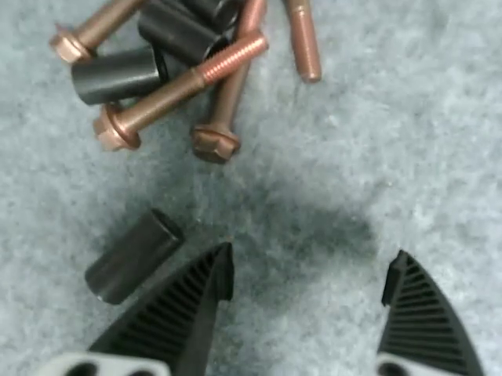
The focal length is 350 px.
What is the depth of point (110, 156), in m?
0.145
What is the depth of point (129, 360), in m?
0.072
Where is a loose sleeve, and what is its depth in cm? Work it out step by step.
Location: (129, 257)
Edge pixels: (117, 241), (151, 275)
Apparent span = √((151 - 117)² + (275 - 241)²) = 48 px
Real span ≈ 1.7 cm
Distance from the camera = focal length · real span / apparent span = 350 · 1.7 / 48 = 12.4 cm
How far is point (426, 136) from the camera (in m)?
0.137
